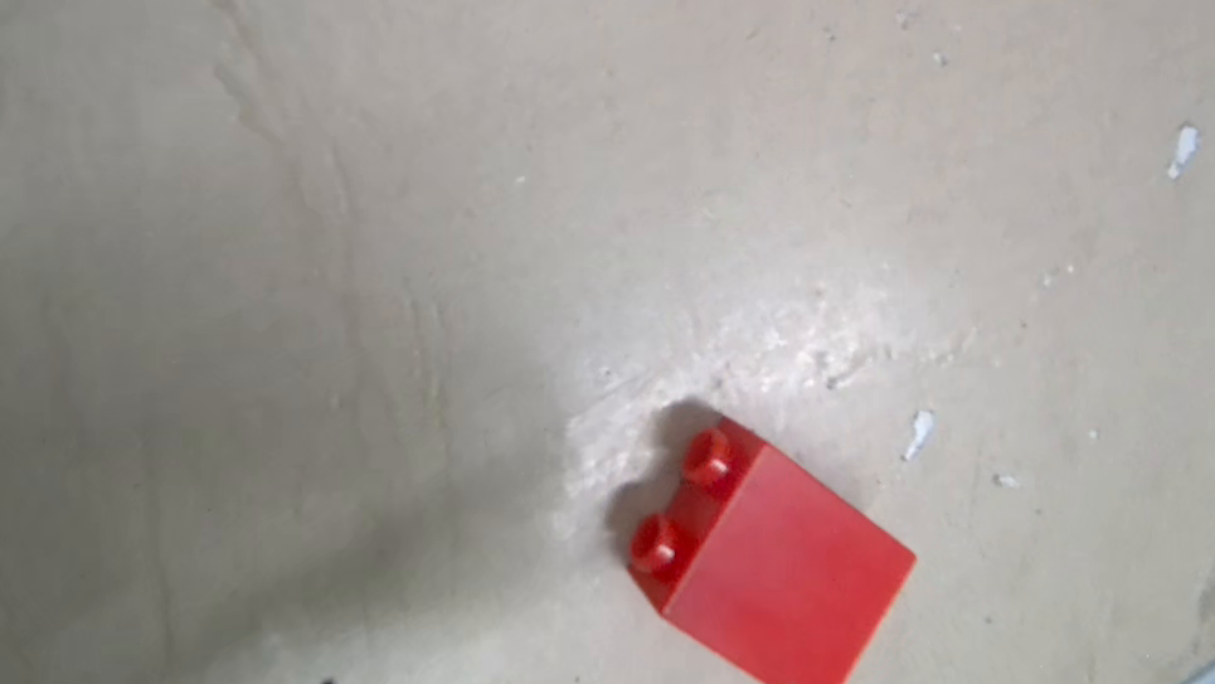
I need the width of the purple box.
I can't answer that: there isn't a purple box in the photo.
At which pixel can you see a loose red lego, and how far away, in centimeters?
x=771, y=576, 14.1 centimeters
